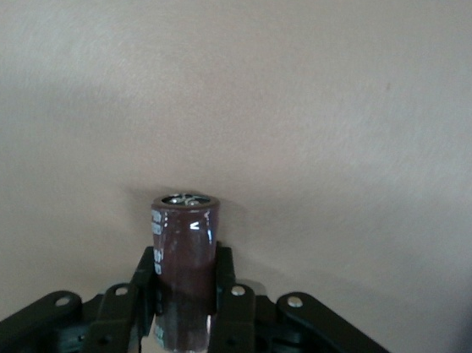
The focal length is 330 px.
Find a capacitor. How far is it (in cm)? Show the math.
Location: (185, 264)
Edges: (155, 272), (214, 272)
Span in pixels = 214 - 155 = 59 px
True span ≈ 2.4 cm
Distance from the camera = focal length × true span / span in pixels = 330 × 2.4 / 59 = 13.4 cm
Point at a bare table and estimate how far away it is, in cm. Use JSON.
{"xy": [205, 74], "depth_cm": 15.6}
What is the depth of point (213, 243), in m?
0.14
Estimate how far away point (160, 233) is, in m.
0.13
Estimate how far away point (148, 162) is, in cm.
16.0
